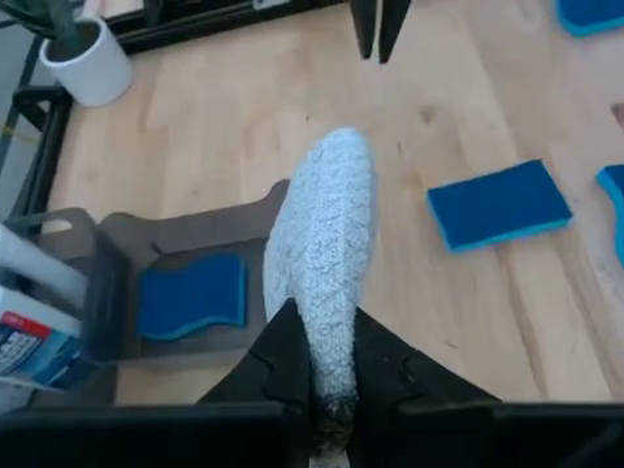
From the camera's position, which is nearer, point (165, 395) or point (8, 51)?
point (165, 395)

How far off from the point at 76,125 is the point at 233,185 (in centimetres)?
26.9

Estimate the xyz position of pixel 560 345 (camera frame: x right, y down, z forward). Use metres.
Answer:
(0.193, 0.087, 0.342)

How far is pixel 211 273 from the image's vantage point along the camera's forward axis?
1.296 ft

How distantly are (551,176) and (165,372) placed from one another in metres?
0.401

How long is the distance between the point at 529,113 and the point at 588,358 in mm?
241

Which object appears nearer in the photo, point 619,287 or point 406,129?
point 619,287

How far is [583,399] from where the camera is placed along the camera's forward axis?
324mm

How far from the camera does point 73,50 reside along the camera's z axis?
51.1 cm

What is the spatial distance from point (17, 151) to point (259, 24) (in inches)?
68.59

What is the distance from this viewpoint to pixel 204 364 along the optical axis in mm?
367

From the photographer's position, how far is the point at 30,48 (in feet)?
6.924

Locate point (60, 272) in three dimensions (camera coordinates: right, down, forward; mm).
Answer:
(-221, 34, 349)

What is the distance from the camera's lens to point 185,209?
458mm

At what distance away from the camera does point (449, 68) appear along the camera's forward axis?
487mm

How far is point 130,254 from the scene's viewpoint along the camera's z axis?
402 mm

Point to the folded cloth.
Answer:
[333, 371]

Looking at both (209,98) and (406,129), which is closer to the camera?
(406,129)
